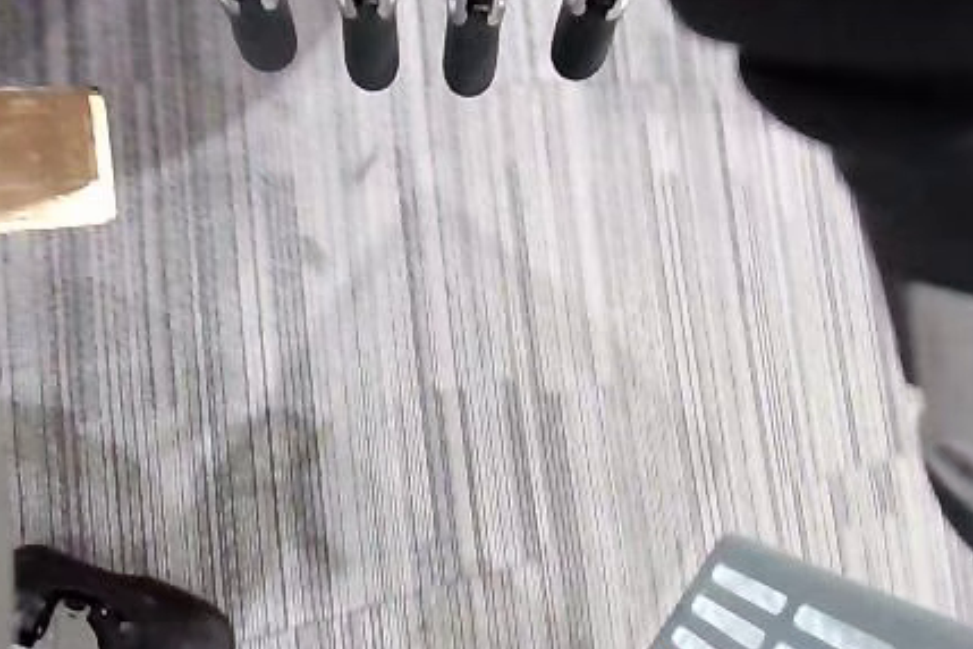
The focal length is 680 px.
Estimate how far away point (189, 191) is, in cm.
54.2
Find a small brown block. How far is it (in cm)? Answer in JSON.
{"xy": [28, 153], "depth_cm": 50.5}
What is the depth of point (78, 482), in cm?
50.2
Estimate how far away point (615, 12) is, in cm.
15.9
